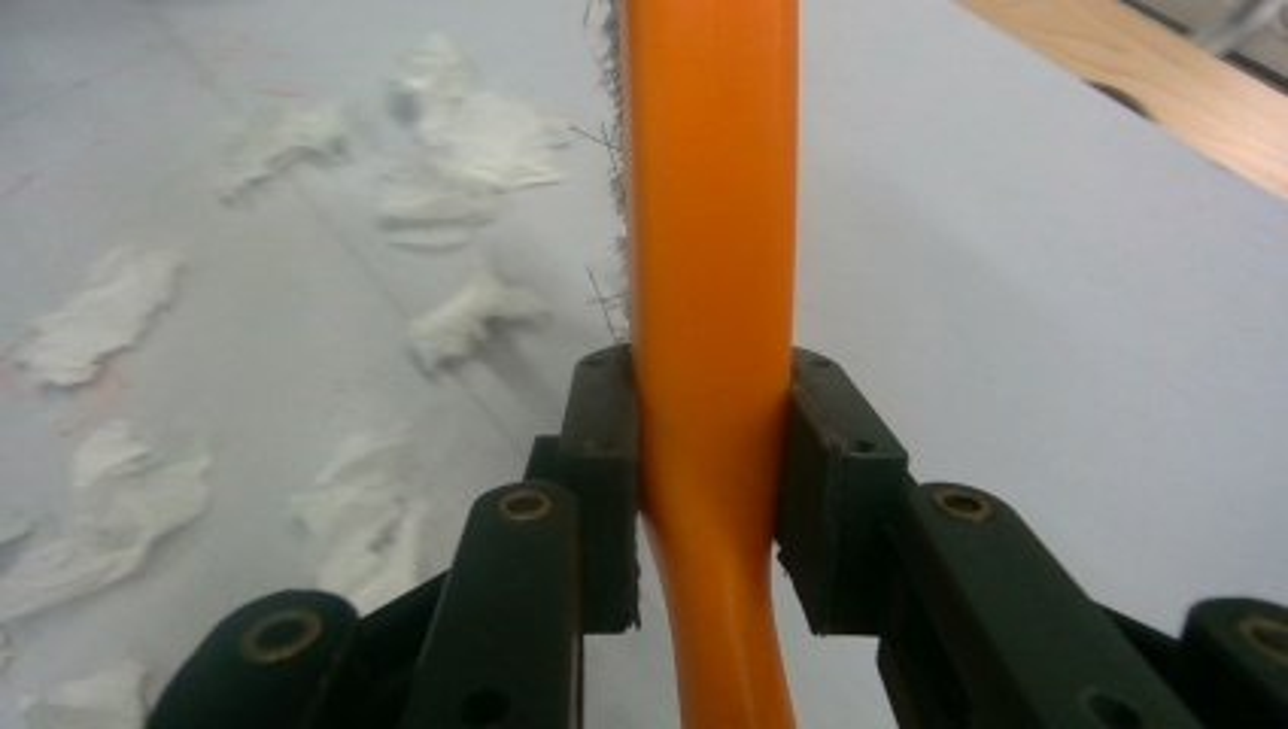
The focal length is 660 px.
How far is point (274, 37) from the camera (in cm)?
30.1
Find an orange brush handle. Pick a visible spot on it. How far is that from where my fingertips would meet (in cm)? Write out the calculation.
Where the fingertips would meet: pixel (695, 402), depth ≈ 11.2 cm
Orange brush handle: pixel (709, 68), depth ≈ 8.0 cm
Ahead = object depth - fingertip depth = 8.0 - 11.2 = -3.2 cm
Right of the fingertips ≈ -0.1 cm
Down from the fingertips ≈ -4.3 cm
Distance = sqrt(ahead^2 + right^2 + down^2) = sqrt((-3.2)^2 + (-0.1)^2 + (-4.3)^2) = 5.4 cm
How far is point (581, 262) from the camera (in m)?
0.248
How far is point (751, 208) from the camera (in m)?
0.084
